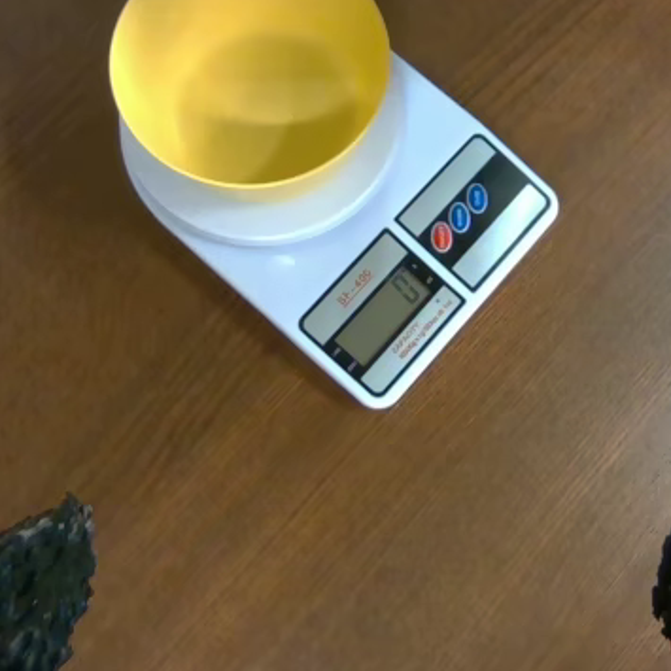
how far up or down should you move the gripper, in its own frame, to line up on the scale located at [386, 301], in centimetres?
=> down: 5.0 centimetres
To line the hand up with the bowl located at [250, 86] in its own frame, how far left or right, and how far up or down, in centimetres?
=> left: 6.8 centimetres; up: 4.8 centimetres
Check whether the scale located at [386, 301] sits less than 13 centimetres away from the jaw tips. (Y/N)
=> N
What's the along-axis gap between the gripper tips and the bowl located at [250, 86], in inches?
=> 10.1 inches
